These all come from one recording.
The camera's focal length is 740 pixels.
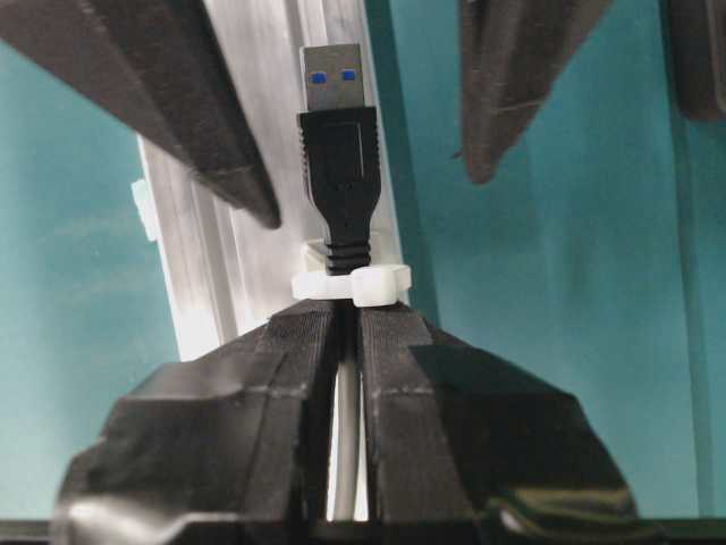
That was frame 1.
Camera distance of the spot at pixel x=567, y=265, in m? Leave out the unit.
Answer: 0.218
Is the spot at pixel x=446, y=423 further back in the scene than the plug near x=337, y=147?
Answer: no
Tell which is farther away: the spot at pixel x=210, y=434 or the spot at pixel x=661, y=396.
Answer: spot at pixel x=661, y=396
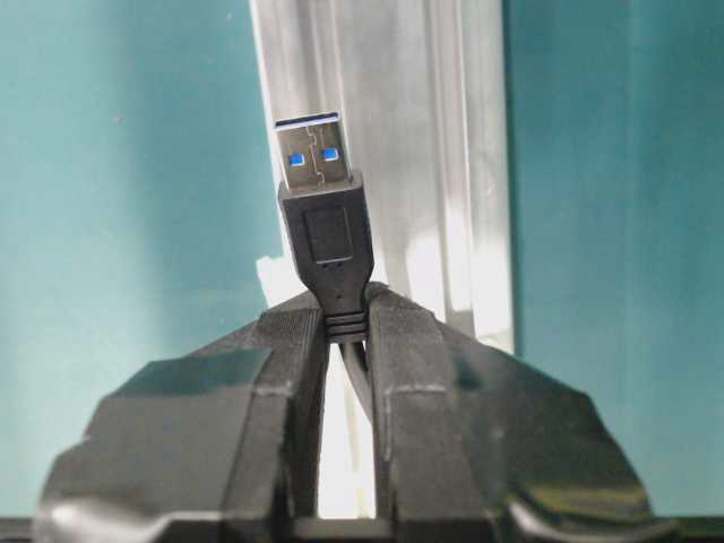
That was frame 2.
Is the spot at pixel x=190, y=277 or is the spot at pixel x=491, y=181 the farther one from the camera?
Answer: spot at pixel x=190, y=277
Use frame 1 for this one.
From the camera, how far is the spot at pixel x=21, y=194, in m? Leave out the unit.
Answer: 0.206
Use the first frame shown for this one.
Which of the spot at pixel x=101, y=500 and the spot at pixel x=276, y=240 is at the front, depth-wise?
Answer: spot at pixel x=101, y=500
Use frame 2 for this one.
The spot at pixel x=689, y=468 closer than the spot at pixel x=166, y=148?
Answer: no
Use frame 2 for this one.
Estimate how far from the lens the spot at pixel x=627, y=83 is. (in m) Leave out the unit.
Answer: 0.210
